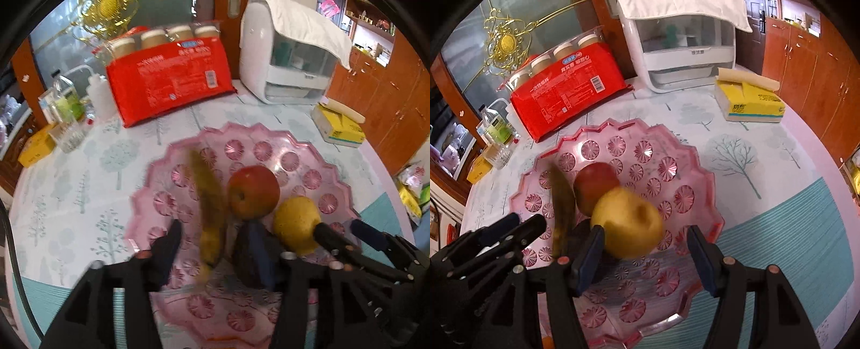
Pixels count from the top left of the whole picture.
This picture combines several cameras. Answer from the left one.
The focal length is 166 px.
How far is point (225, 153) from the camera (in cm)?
23.2
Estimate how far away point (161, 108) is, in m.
0.32
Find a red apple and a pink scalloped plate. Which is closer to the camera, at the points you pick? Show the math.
Red apple: pixel (254, 192), depth ≈ 17.7 cm
Pink scalloped plate: pixel (268, 132), depth ≈ 22.6 cm
Depths: 17.7 < 22.6
Closer to the camera: red apple
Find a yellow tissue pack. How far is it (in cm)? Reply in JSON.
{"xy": [341, 129], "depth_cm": 27.9}
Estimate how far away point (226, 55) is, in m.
0.38
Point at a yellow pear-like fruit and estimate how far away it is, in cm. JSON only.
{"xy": [295, 222], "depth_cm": 14.1}
